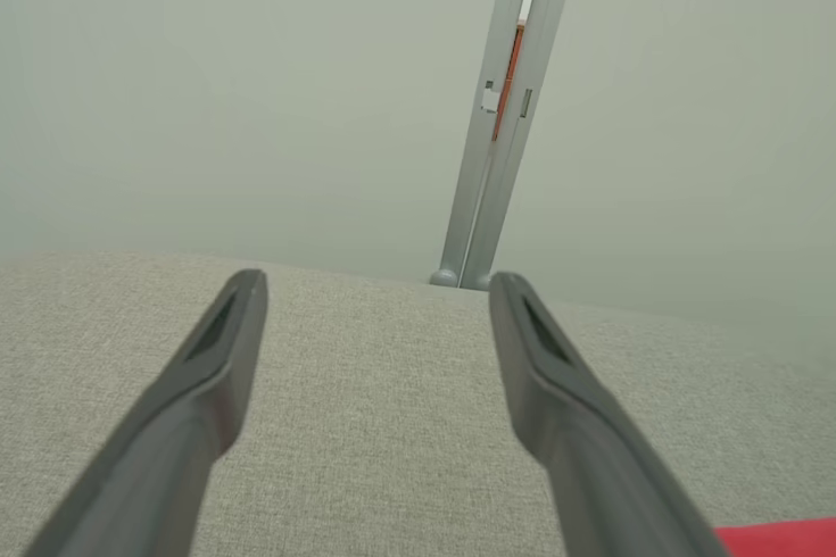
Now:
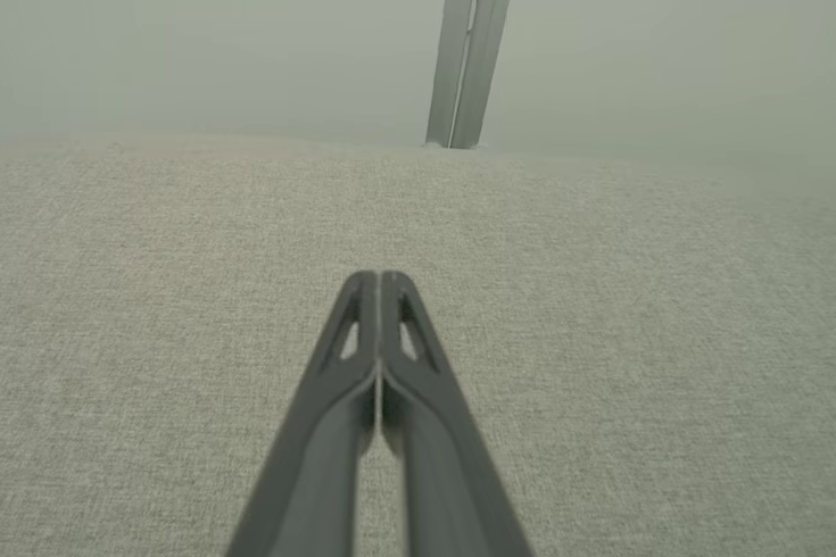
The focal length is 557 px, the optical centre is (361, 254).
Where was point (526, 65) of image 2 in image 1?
[537, 207]
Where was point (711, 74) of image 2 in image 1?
[712, 226]
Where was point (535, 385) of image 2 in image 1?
[534, 555]
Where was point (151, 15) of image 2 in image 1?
[197, 139]
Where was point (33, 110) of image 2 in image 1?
[76, 212]
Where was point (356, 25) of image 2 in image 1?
[382, 162]
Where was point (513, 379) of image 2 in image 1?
[514, 547]
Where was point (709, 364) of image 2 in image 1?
hidden
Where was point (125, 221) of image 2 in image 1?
[162, 351]
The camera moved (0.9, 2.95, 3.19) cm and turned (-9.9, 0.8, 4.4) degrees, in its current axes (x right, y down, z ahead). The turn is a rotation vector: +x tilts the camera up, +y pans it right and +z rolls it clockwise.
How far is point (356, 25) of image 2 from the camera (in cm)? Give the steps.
In image 1: (382, 162)
Lens distortion: small
With the camera's turn undone = (382, 162) rotated by (9.9, -0.8, -4.4) degrees = (364, 58)
Shift in y = 58 - 25 = 33 px
Pixels from centre = 58 - 254 = -196 px
Depth = (focal length · move down - pixels from centre · move ahead) / shift = (557 · 2.95 - (-196) · 3.19) / 33 = (1643.15 - (-625.24)) / 33 = 2268.39 / 33 = 68.7 cm
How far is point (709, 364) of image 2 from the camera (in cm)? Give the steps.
In image 1: hidden, so can't triangulate
Estimated depth ≈ 24.8 cm
